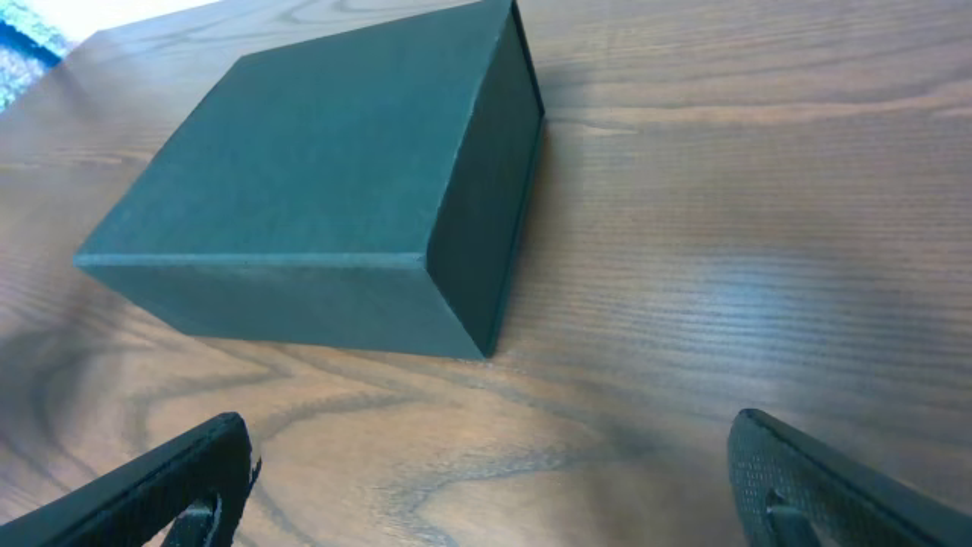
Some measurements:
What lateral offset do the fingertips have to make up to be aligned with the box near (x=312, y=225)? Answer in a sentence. Laterally, the box near (x=312, y=225) lies away from the gripper tips by 0.07 m to the left.
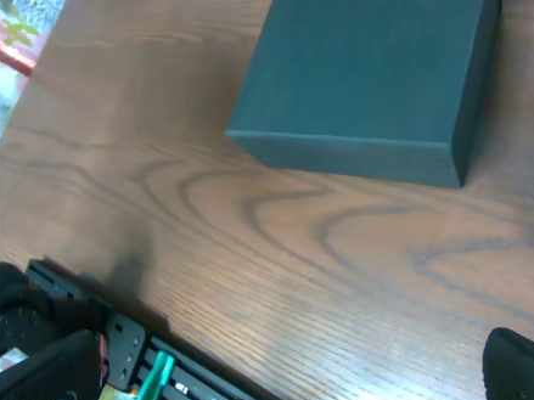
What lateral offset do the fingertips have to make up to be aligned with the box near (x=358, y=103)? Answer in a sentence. Laterally, the box near (x=358, y=103) lies away from the gripper tips by 0.05 m to the right.
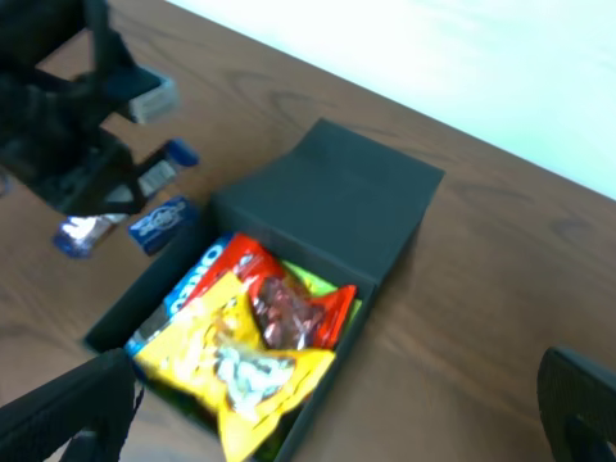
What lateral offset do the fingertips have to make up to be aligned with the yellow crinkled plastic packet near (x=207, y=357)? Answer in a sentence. Laterally, the yellow crinkled plastic packet near (x=207, y=357) lies away from the gripper tips by 0.11 m to the left.
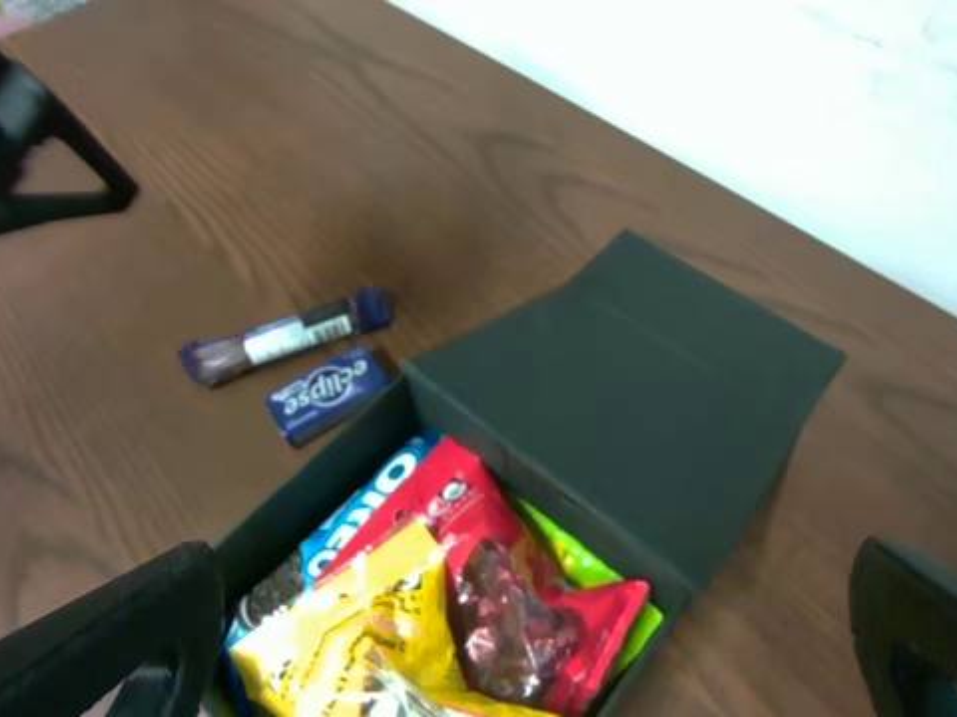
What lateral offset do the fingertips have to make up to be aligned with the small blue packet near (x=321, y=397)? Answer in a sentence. Laterally, the small blue packet near (x=321, y=397) lies away from the gripper tips by 0.14 m to the left.
